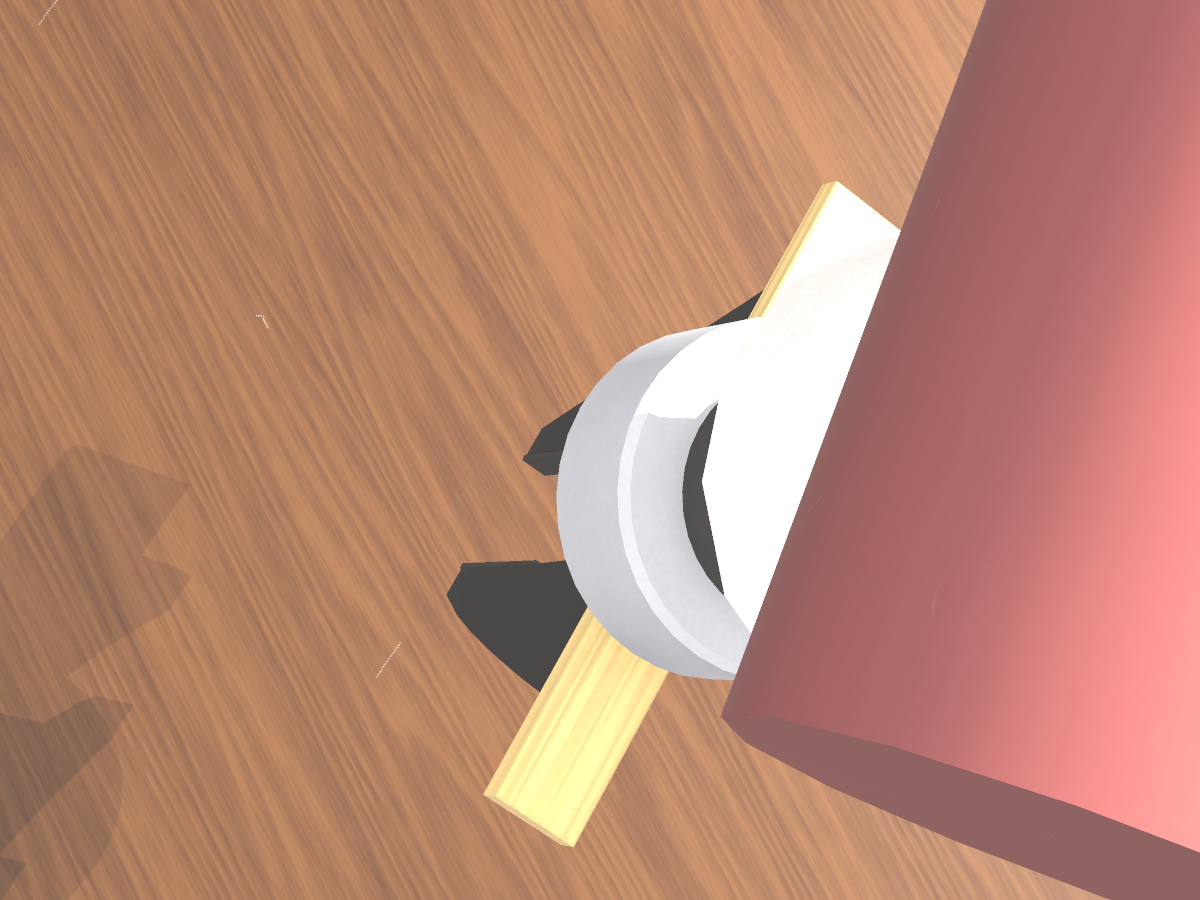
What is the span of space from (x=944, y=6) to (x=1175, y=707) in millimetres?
396

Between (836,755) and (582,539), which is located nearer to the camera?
(836,755)

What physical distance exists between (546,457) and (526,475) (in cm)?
10.7

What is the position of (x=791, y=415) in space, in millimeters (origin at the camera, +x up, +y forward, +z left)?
(5, 382, -26)

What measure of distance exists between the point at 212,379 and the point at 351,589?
59 mm

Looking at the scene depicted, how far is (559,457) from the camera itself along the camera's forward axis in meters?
0.543

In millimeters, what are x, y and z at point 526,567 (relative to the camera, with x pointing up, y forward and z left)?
(-22, 520, 14)

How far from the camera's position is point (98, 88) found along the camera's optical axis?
67.0 centimetres

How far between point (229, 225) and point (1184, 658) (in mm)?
398

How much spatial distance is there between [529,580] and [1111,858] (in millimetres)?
193

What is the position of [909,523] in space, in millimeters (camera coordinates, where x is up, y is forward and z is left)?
(-8, 322, -35)

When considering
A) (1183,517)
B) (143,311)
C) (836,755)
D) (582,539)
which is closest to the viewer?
(1183,517)

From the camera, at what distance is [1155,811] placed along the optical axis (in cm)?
30.0

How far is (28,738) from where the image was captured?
642 millimetres

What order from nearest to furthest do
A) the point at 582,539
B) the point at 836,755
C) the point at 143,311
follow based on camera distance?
1. the point at 836,755
2. the point at 582,539
3. the point at 143,311

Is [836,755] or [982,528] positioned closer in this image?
[982,528]

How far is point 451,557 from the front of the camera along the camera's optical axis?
0.650m

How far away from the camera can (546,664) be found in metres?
0.479

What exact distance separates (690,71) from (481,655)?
0.148 metres

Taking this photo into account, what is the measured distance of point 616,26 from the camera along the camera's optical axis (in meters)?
0.673

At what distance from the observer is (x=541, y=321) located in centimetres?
66.0

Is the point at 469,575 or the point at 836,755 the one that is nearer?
the point at 836,755

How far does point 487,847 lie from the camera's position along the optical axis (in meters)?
0.638
